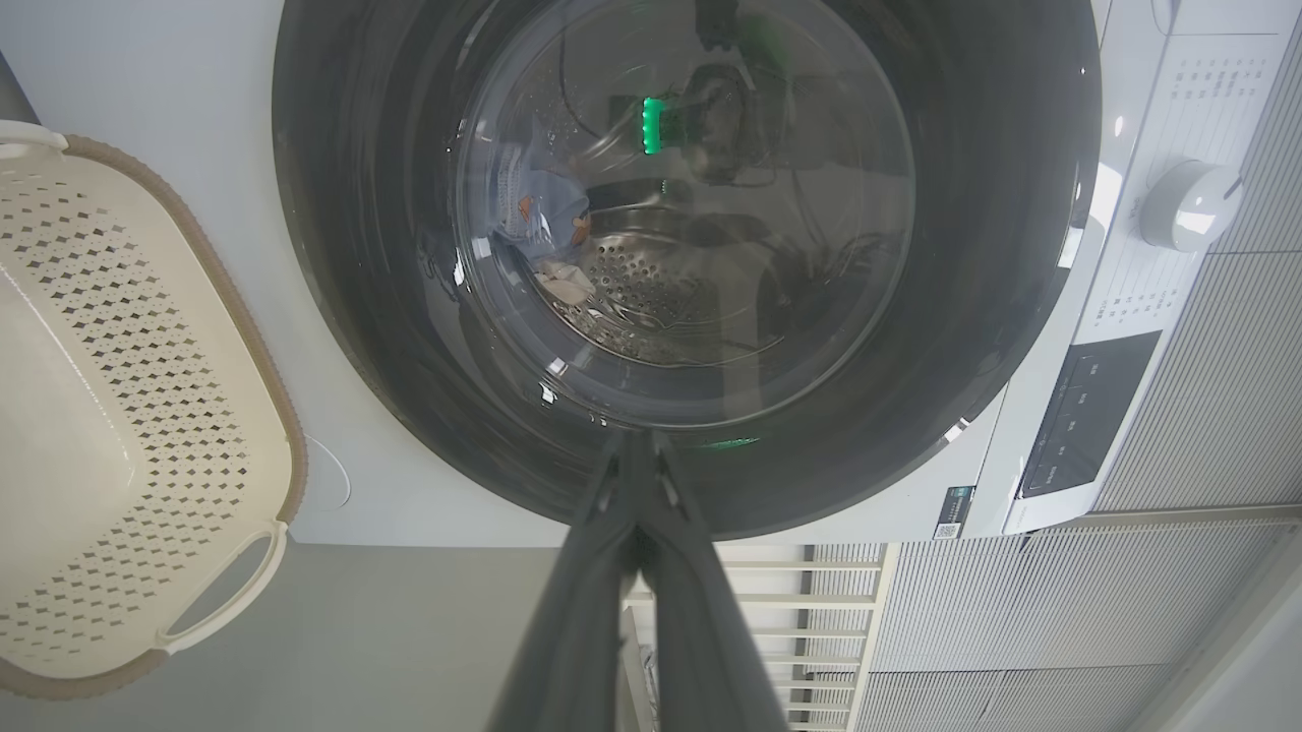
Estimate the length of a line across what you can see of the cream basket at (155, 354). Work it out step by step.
Actual size ~ 29.6 cm
Edge pixels: (155, 173), (155, 668)
Size in pixels = 668 - 173 = 495 px
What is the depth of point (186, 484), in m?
0.38
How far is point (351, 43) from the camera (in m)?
0.25
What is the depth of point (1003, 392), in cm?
34.3
